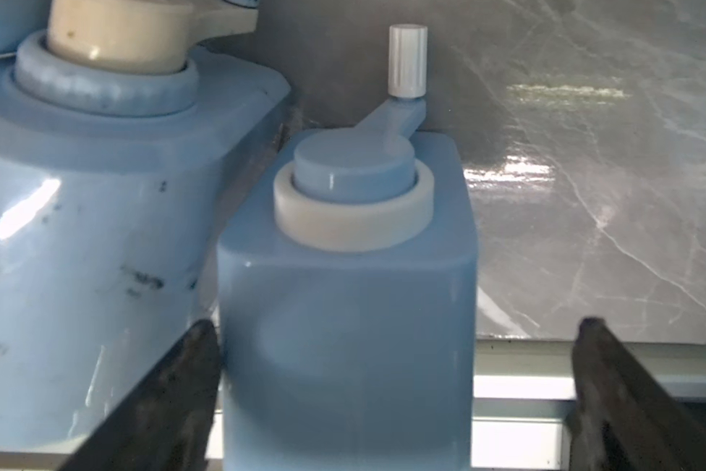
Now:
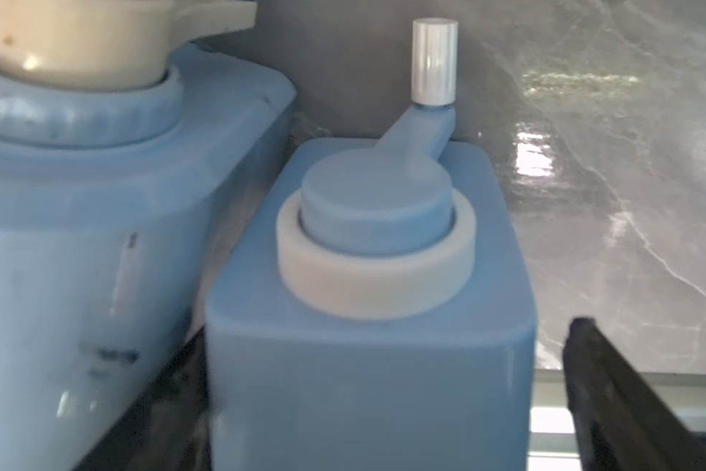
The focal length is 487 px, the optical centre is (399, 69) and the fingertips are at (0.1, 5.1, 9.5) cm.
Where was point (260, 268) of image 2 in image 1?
[260, 218]
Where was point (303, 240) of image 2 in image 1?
[295, 194]
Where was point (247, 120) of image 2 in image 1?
[250, 106]
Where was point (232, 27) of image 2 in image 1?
[237, 30]
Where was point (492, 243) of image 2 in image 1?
[448, 200]
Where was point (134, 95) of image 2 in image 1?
[163, 78]
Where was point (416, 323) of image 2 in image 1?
[383, 254]
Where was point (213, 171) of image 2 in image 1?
[223, 142]
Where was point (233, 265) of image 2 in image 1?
[239, 216]
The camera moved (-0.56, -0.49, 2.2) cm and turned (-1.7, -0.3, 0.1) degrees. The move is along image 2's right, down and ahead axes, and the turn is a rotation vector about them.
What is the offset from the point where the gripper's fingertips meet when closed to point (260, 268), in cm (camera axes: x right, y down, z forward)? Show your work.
In image 1: (260, 218)
Lens distortion: small
Corrected for the turn = (260, 218) rotated by (1.7, 0.3, -0.1) degrees = (264, 202)
Shift in y = 202 − 268 = -66 px
Pixels from centre = 202 − 69 = 133 px
Depth = (focal length × move down − pixels from centre × move ahead) ÷ shift = (487 × (-0.49) − 133 × 2.2) ÷ (-66) = (-238.63 − 292.6) ÷ (-66) = -531.23 ÷ (-66) = 8.0 cm
Right of the camera ≈ -2.3 cm
Down from the camera ≈ 3.1 cm
Offset = (right, down, depth) − fingertips = (-2.3, 3.1, 8.0) − (0.1, 5.1, 9.5) = (-2.4, -2.0, -1.5) cm
Would the fingertips close on that exact spot? no
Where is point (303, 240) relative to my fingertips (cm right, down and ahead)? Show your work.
In image 1: (295, 194)
Lens distortion: small
Corrected for the turn = (295, 194) rotated by (1.7, 0.3, -0.1) degrees = (299, 179)
Shift in y = 179 − 240 = -61 px
Pixels from centre = 179 − 69 = 110 px
Depth = (focal length × move down − pixels from centre × move ahead) ÷ shift = (487 × (-0.49) − 110 × 2.2) ÷ (-61) = (-238.63 − 242) ÷ (-61) = -480.63 ÷ (-61) = 7.9 cm
Right of the camera ≈ -1.6 cm
Down from the camera ≈ 2.6 cm
Offset = (right, down, depth) − fingertips = (-1.6, 2.6, 7.9) − (0.1, 5.1, 9.5) = (-1.7, -2.5, -1.6) cm
Would the fingertips close on that exact spot? no
